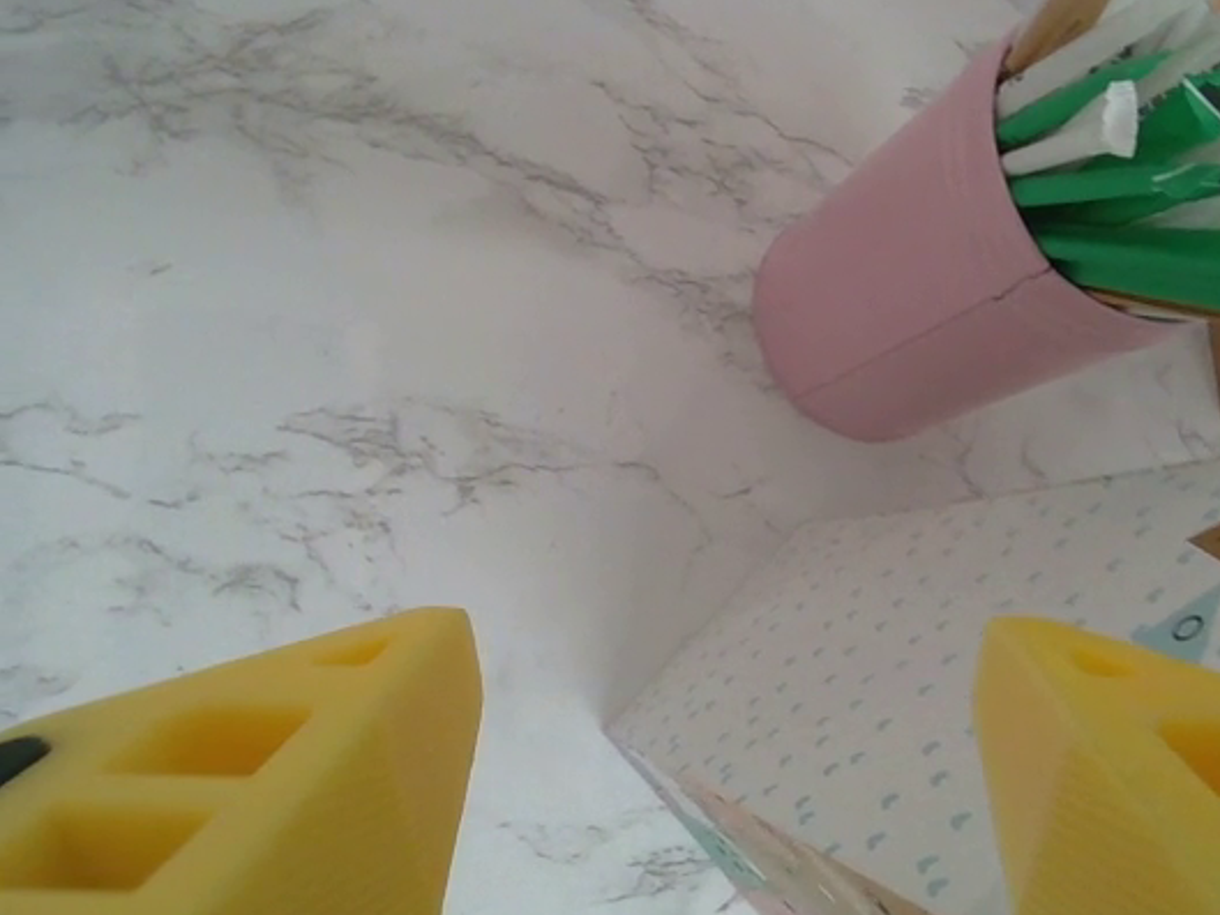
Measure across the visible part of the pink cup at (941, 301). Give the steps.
Physical size ≈ 9.2 cm
Edge pixels: (866, 161), (993, 399)
Apparent size = √((993 - 866)² + (399 - 161)²) = 270 px
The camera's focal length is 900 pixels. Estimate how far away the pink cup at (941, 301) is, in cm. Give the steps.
Distance = focal length · physical size / apparent size = 900 · 9.2 / 270 = 30.7 cm
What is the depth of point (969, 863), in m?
0.131
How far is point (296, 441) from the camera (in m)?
0.300
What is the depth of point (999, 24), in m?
0.474
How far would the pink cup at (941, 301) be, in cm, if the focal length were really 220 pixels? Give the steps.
Distance = focal length · physical size / apparent size = 220 · 9.2 / 270 = 7.5 cm
